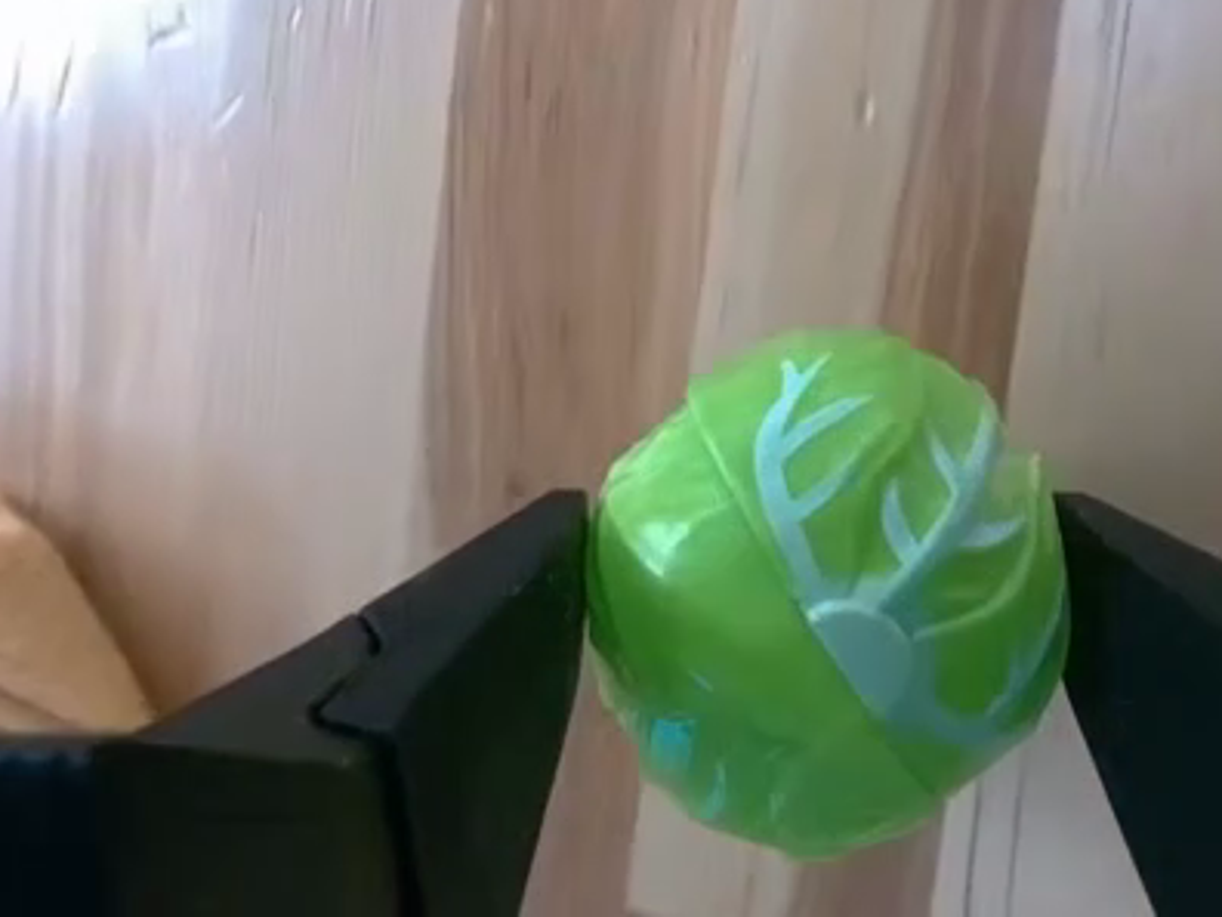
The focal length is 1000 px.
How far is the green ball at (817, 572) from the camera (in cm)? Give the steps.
Actual size ≈ 4.7 cm
Endpoints: (716, 370), (934, 807)
Size in pixels = √((934 - 716)² + (807 - 370)²) = 488 px
Depth = focal length × actual size / size in pixels = 1000 × 4.7 / 488 = 9.6 cm
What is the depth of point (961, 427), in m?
0.094
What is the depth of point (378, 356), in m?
0.161
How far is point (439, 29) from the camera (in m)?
0.156
